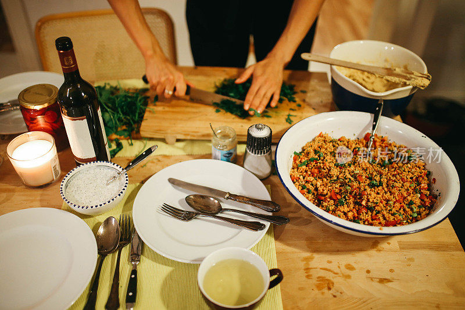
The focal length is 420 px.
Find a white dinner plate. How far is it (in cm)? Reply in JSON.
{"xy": [202, 227], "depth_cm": 79.6}
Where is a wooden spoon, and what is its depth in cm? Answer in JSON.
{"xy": [378, 70], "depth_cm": 100.8}
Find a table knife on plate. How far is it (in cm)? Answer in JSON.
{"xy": [226, 195], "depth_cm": 83.5}
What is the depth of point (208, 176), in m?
0.900
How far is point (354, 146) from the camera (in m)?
0.921
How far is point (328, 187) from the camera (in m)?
0.823
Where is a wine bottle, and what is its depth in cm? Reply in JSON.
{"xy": [79, 110], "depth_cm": 80.3}
